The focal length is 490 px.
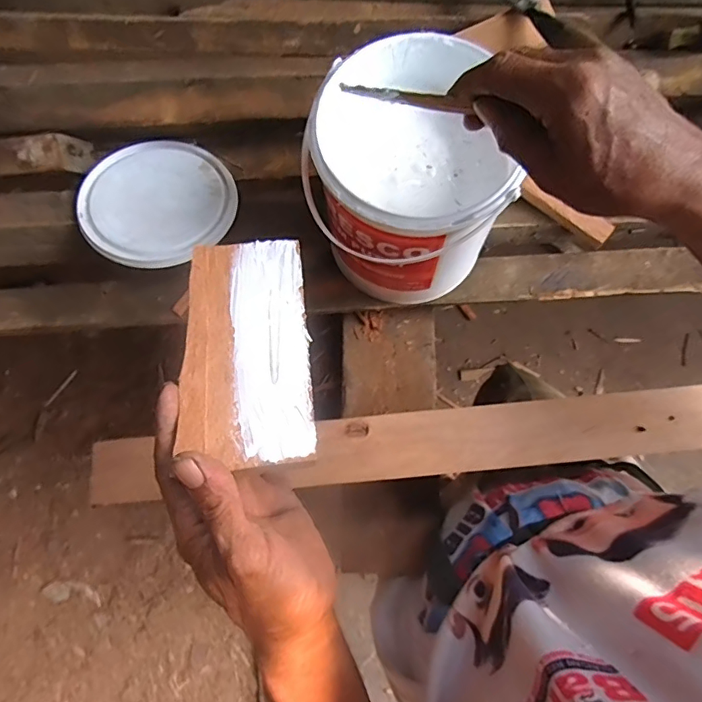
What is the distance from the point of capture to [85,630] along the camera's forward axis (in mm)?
1202

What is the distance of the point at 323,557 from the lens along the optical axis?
0.318 metres

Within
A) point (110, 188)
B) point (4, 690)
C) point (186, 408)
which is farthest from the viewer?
point (4, 690)

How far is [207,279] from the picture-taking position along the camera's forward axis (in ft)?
1.083

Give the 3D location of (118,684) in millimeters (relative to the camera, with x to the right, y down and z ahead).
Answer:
(-544, 781, 1161)

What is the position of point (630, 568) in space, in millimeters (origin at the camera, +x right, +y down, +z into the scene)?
(153, 120, 272)

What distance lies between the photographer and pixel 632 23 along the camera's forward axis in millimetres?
592

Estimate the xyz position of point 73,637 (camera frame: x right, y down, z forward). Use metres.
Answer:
(-0.669, 0.691, 1.194)

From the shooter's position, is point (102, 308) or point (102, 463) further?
point (102, 308)

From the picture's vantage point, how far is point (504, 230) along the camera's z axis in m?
0.588

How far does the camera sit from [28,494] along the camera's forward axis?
1246 mm

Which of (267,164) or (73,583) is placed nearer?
(267,164)

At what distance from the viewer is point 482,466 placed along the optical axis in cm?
43.3

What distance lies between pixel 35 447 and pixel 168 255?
0.998 meters

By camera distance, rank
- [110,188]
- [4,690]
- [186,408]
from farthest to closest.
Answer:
[4,690], [110,188], [186,408]

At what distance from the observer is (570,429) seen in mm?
434

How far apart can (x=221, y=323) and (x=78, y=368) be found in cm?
116.0

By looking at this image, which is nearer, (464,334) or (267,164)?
(267,164)

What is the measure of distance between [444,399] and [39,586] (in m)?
1.116

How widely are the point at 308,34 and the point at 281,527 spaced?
57.4 cm

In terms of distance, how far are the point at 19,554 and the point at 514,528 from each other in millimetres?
1310

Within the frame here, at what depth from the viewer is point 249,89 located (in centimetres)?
54.6

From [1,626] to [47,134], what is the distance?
1222 mm
